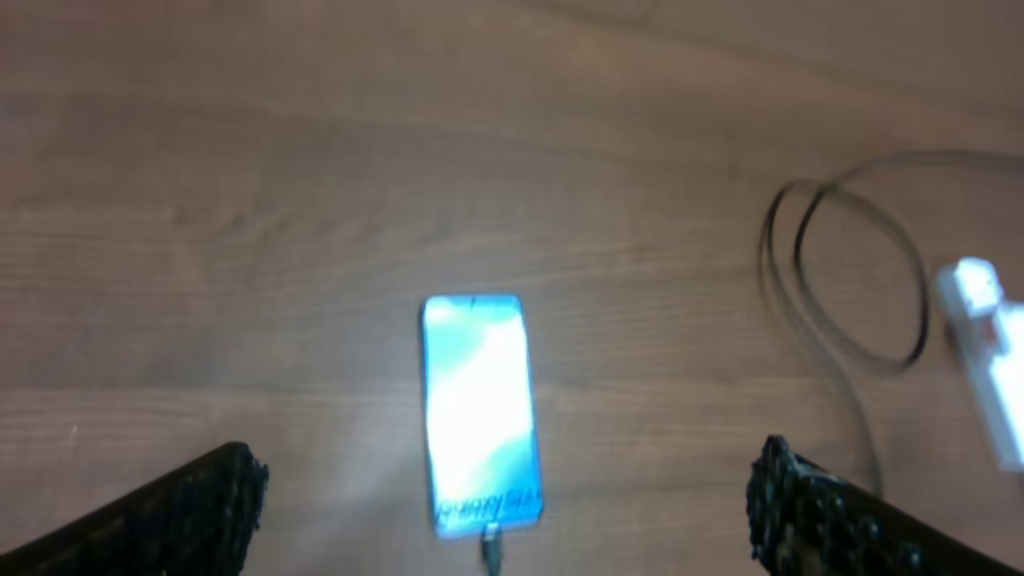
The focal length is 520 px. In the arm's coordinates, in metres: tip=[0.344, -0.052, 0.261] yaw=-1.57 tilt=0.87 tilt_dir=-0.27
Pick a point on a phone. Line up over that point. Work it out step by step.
Phone: pixel (477, 386)
Where the gripper would land: (380, 482)
Offset right in the image ≈ 0.059 m
Offset up in the image ≈ 0.064 m
Image right, in the arm's axes = (cos(yaw), sin(yaw)) = (cos(-1.57), sin(-1.57)) = (0.001, -1.000)
Image up, in the arm's axes = (-sin(yaw), cos(yaw)) = (1.000, 0.001)
Move = offset right × image right + offset up × image up = 0.059 × (0.001, -1.000) + 0.064 × (1.000, 0.001) = (0.064, -0.059) m
New position = tip + move = (0.344, -0.052) + (0.064, -0.059) = (0.408, -0.111) m
Distance to move = √(0.064² + (-0.059)²) = 0.087 m
Lined up already (within 0.02 m)? 0.087 ≥ 0.02, so no
